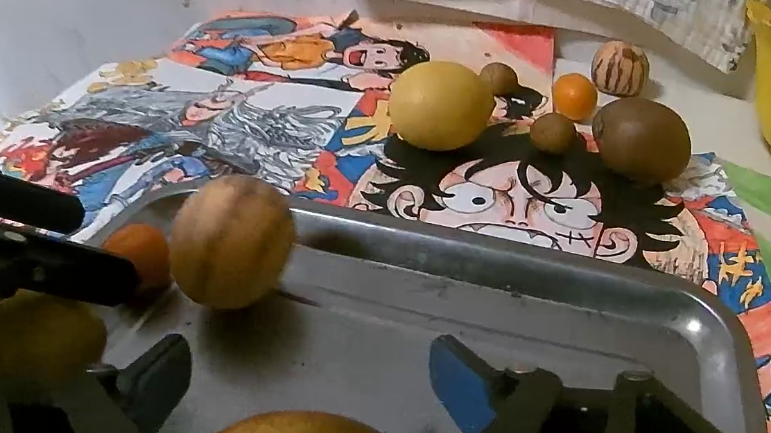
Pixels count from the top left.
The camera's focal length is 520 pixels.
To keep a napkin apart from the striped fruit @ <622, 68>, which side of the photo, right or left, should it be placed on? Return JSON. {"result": "left"}
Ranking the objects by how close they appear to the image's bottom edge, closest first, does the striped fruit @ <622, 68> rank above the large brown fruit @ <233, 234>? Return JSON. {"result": "no"}
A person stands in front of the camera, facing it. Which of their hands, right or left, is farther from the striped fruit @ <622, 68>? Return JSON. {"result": "right"}
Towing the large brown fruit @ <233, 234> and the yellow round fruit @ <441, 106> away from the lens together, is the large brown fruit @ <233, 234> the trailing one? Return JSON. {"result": "yes"}
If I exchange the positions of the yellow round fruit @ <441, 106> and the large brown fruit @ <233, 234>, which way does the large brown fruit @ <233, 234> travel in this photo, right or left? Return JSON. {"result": "right"}
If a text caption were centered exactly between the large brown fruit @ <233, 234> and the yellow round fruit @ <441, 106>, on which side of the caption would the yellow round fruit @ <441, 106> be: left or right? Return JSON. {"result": "right"}
